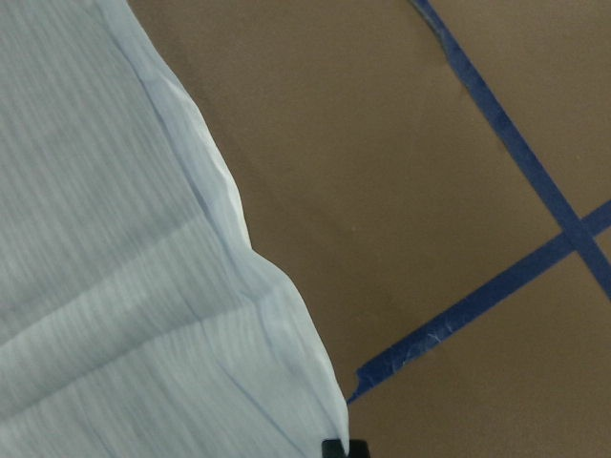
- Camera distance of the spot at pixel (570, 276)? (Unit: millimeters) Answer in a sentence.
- The distance from the camera to the spot at pixel (570, 276) is 199 mm.
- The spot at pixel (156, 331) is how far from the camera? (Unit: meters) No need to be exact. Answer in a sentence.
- The spot at pixel (156, 331) lies at roughly 0.18 m from the camera.
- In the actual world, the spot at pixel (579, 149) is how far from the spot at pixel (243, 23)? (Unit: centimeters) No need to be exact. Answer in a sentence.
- The actual distance between the spot at pixel (579, 149) and the spot at pixel (243, 23) is close to 17 cm.
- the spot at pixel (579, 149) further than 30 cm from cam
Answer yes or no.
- no
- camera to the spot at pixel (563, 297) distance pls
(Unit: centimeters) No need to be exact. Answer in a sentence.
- The z-distance from the camera to the spot at pixel (563, 297) is 20 cm.
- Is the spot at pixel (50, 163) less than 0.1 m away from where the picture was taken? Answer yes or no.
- no
